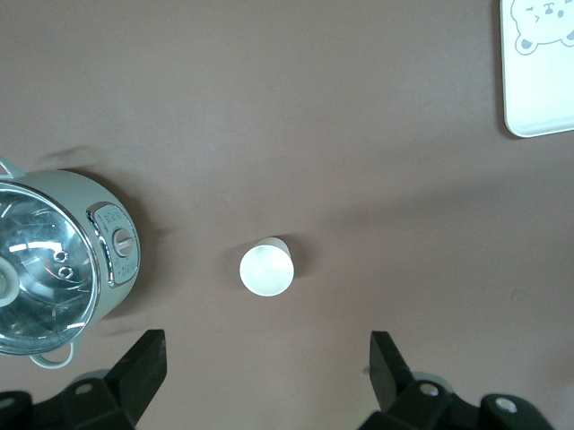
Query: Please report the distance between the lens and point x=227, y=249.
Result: 578 mm
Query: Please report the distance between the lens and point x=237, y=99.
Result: 528 mm
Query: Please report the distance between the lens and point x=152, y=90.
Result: 529 mm
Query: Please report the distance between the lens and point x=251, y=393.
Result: 633 mm
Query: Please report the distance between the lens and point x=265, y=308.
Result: 597 mm
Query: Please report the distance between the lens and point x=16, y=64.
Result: 528 mm
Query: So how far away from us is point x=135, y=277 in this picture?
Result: 555 mm
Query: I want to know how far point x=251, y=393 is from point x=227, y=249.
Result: 277 mm
